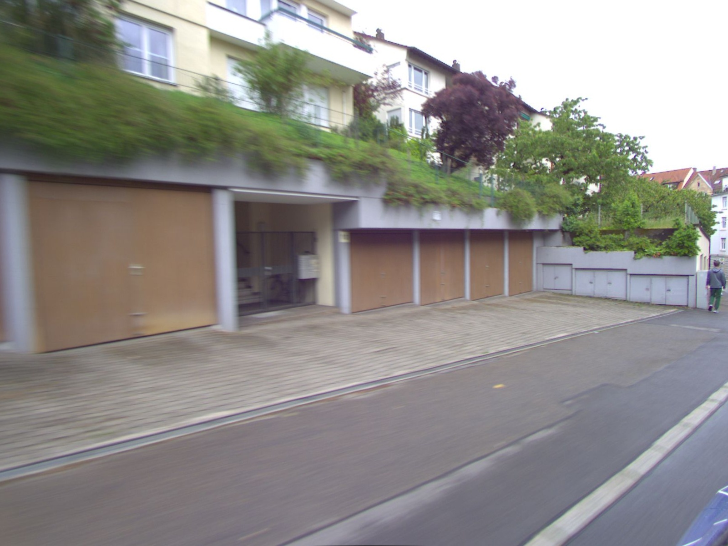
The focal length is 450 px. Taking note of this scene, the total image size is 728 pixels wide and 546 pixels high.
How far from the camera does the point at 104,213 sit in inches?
268

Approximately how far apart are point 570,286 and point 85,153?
19289 millimetres

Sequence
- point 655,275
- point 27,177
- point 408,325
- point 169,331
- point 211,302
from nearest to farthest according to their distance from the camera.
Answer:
1. point 27,177
2. point 169,331
3. point 211,302
4. point 408,325
5. point 655,275

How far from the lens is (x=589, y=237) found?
18895 millimetres

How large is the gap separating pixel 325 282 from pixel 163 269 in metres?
4.73

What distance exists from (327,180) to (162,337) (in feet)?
15.0

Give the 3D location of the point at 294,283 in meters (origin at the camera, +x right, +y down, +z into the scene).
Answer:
(-1.83, 0.27, 11.89)

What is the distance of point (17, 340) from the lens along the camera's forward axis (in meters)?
6.02

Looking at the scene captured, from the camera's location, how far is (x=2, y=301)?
19.6 feet

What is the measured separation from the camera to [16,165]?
5865mm

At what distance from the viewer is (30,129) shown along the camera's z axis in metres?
5.71

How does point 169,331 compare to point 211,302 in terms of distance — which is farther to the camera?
point 211,302

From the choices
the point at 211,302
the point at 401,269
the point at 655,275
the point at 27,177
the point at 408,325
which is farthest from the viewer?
the point at 655,275

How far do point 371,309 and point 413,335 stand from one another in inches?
143

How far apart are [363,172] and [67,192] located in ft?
18.7

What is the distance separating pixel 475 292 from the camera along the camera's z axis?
16100mm

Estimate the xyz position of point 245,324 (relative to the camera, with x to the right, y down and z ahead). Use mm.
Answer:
(-2405, 1001, 9228)

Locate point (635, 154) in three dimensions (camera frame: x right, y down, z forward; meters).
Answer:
(13.78, -5.79, 22.63)

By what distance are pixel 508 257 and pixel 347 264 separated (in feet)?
29.1

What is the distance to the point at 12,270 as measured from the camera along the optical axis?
5.99 metres

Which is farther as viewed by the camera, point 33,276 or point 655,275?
point 655,275

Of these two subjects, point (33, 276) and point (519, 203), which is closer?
point (33, 276)

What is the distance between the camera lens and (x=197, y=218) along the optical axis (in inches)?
310
